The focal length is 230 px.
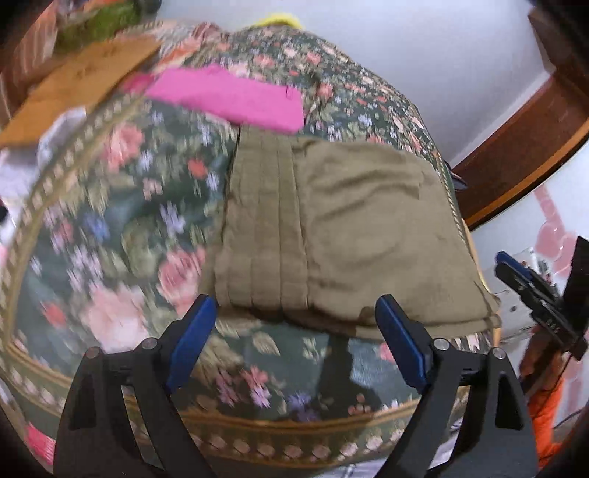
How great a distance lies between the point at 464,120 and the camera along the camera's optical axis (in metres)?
1.492

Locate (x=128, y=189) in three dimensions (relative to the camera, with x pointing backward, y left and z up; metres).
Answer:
(-0.152, 0.144, 0.041)

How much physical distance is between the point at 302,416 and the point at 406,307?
0.387 ft

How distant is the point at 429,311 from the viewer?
0.510 feet

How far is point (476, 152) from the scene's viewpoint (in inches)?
65.48

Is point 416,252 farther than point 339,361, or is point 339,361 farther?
point 416,252

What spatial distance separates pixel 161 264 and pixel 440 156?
68.0 centimetres

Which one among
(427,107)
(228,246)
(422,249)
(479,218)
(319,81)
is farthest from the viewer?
(427,107)

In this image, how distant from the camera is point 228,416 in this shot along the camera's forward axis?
12.2cm

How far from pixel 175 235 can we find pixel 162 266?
0.031m

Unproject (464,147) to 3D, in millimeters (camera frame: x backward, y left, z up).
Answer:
(-1802, -1829, 970)

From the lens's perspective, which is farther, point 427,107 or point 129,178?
point 427,107

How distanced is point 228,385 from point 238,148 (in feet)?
0.642

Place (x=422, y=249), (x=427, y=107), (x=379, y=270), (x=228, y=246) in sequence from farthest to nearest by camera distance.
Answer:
(x=427, y=107) → (x=422, y=249) → (x=379, y=270) → (x=228, y=246)

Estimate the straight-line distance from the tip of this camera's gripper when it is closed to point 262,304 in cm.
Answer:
2.2

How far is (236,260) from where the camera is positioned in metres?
0.138

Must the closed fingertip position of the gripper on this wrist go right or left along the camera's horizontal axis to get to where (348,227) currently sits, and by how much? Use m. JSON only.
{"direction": "right", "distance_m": 0.042}

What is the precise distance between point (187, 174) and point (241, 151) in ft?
0.196

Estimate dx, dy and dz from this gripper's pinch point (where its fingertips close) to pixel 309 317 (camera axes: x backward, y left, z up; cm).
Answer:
(-2.1, -1.0, -2.2)

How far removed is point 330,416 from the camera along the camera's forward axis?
0.137m

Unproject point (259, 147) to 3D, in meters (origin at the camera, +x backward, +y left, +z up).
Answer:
(-0.195, 0.034, 0.083)

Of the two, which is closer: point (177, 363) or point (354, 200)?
point (177, 363)

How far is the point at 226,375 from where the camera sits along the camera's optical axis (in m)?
0.136

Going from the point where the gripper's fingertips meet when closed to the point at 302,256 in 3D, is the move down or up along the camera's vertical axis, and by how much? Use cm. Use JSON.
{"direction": "up", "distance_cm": 2.2}

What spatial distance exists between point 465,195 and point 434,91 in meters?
1.097

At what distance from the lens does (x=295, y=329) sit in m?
0.164

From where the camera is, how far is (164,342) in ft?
0.225
